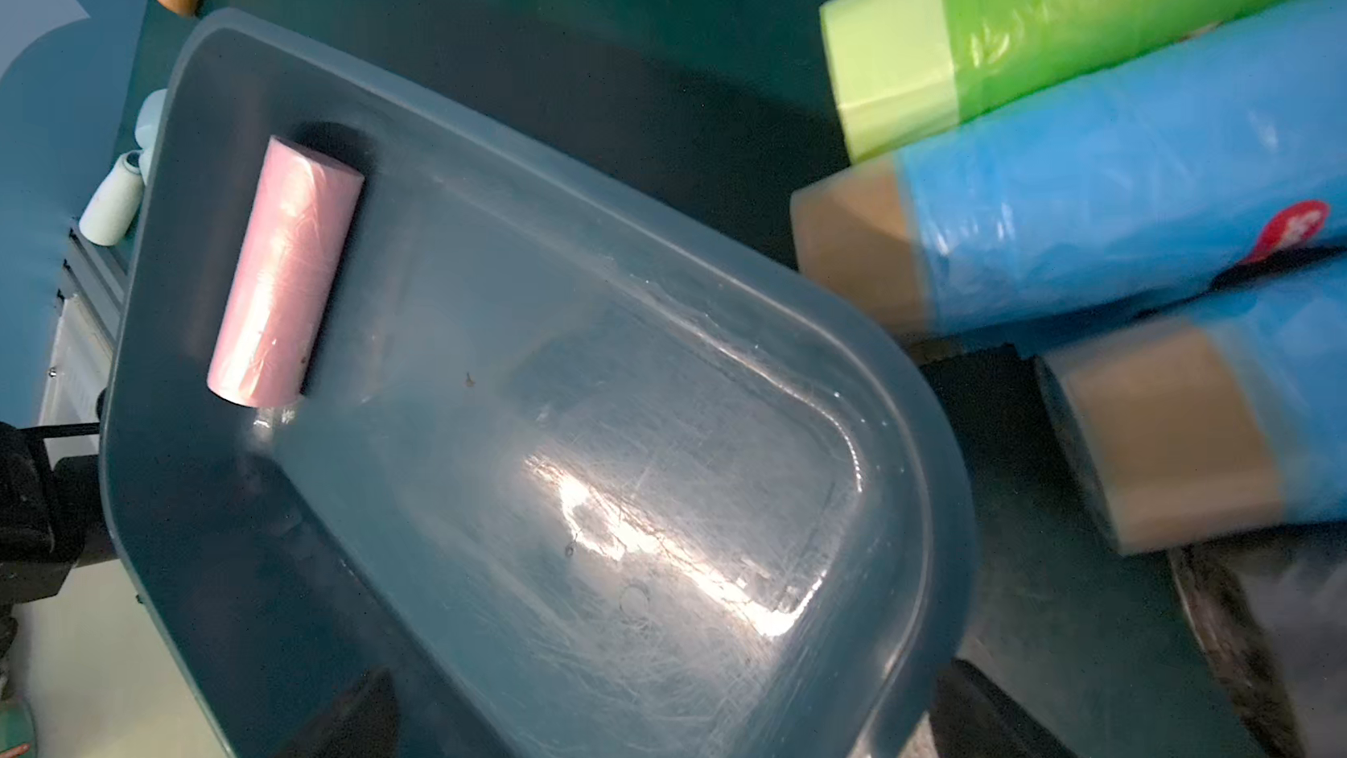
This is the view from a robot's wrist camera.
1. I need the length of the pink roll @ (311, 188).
About 12.8 cm.
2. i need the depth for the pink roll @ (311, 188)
About 25.7 cm.
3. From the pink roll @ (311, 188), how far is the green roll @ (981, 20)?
About 26.9 cm.
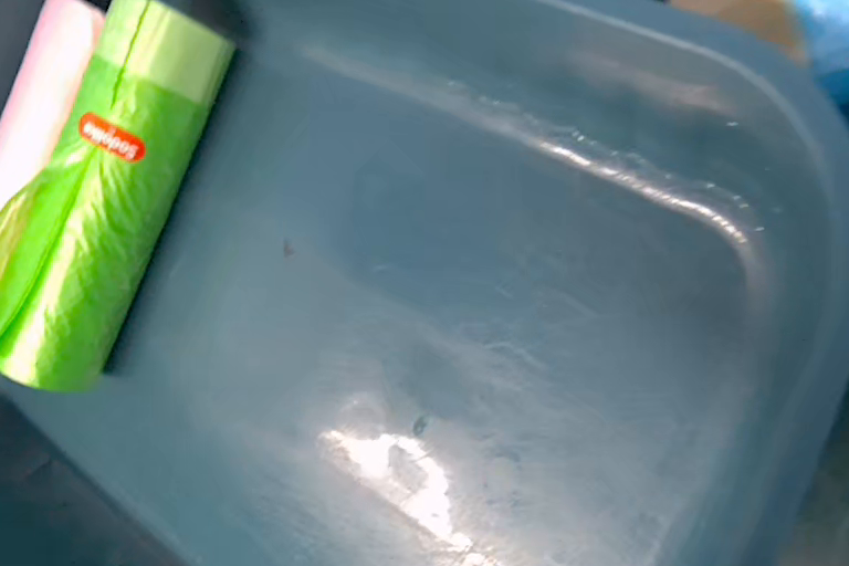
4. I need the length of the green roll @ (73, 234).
About 14.4 cm.
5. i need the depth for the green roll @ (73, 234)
About 28.1 cm.
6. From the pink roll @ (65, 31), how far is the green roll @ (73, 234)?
About 8.3 cm.
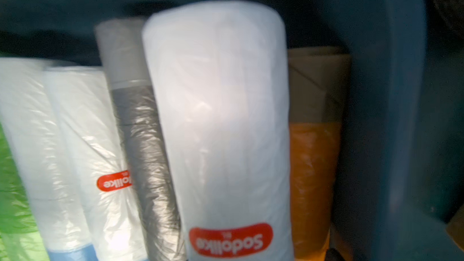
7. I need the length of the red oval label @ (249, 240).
About 2.7 cm.
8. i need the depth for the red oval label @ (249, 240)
About 6.1 cm.
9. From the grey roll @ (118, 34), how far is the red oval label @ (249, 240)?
About 10.8 cm.
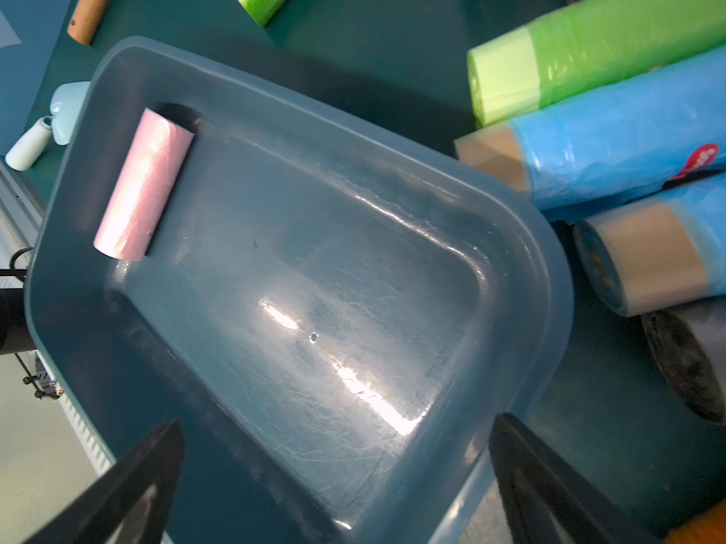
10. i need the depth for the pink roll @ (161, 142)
About 26.7 cm.
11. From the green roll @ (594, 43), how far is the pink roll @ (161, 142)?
About 29.0 cm.
